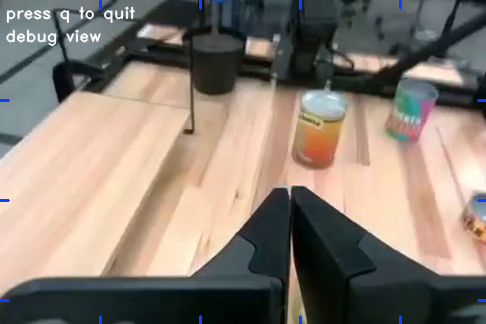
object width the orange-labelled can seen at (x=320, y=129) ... 61 mm.
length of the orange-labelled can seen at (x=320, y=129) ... 116 mm.
